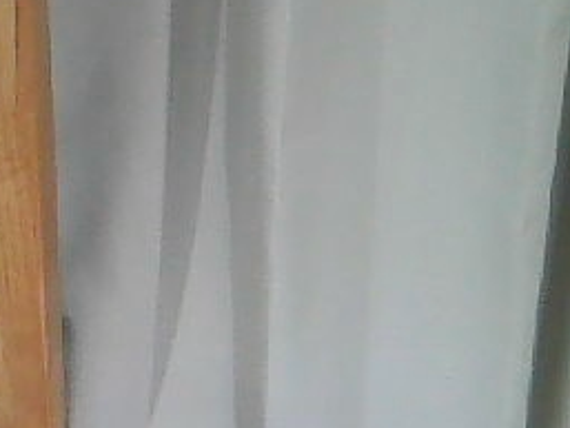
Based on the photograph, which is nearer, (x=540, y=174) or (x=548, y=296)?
(x=540, y=174)

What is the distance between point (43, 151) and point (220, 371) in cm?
26.8

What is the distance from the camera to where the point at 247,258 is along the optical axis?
88.1 centimetres

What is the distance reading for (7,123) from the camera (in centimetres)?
75.1

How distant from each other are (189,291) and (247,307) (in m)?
0.064

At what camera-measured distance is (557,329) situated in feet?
3.458

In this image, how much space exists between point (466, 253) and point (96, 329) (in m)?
0.317

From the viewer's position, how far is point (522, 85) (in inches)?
33.87

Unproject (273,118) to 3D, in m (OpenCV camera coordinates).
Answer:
(-0.008, -0.070, 0.816)

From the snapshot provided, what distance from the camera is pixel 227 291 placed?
0.913 metres

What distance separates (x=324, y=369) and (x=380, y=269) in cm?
9.6

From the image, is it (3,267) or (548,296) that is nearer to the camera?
(3,267)

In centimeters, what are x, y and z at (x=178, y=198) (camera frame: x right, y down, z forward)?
(-8.9, -1.3, 91.7)

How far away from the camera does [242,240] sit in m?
0.879

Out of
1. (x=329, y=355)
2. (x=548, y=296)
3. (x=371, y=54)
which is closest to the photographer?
(x=371, y=54)

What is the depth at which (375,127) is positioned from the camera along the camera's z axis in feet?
2.887

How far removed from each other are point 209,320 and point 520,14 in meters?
0.351

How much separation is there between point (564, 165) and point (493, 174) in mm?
137

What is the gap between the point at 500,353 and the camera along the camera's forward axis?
36.91 inches

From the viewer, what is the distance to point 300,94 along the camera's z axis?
82.6cm

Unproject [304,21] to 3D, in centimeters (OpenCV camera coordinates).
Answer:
(1.4, -14.0, 80.5)

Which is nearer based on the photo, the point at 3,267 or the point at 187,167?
the point at 3,267

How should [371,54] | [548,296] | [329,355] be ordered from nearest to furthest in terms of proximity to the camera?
[371,54] < [329,355] < [548,296]
